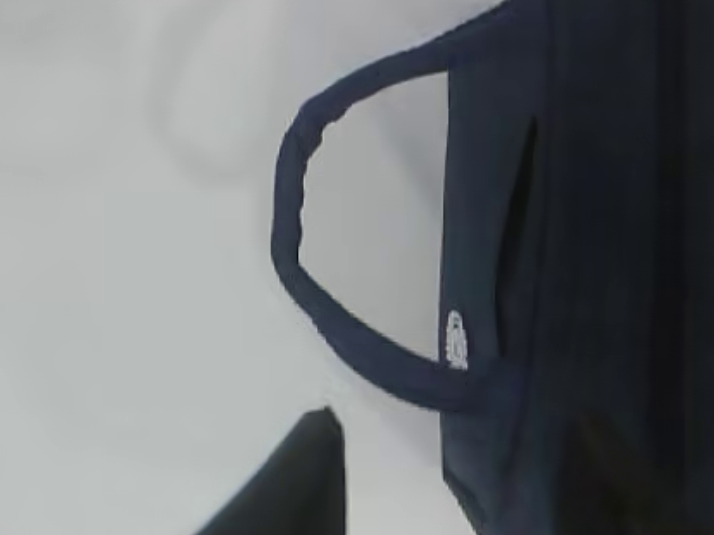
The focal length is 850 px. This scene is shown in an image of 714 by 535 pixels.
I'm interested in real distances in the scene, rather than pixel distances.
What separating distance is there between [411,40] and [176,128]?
12.8 centimetres

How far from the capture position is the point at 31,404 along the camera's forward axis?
435 mm

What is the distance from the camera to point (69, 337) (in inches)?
17.20

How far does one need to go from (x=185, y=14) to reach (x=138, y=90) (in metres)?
0.046

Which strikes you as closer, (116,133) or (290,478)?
(290,478)

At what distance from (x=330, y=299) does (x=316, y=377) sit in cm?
3.9

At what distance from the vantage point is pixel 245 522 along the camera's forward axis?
3.52 inches

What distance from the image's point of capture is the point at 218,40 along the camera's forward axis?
0.445 m

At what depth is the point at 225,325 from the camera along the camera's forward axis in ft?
1.410

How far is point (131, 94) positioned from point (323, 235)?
0.123m

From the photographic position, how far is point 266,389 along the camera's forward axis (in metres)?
0.425

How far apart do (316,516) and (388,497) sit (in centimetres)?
32.8

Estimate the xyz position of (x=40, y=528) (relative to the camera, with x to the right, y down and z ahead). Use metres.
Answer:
(-0.150, 0.125, 0.429)

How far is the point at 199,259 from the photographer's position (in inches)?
17.10

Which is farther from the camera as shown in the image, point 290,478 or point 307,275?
point 307,275

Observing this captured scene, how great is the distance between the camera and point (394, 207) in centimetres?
42.7

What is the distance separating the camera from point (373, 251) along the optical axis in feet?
1.397

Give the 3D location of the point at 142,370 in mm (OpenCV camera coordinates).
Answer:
(-105, 50, 432)

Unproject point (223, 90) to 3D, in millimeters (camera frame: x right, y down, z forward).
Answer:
(-68, -91, 442)

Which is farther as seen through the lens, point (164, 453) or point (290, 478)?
point (164, 453)

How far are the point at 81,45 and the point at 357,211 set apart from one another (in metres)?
0.167
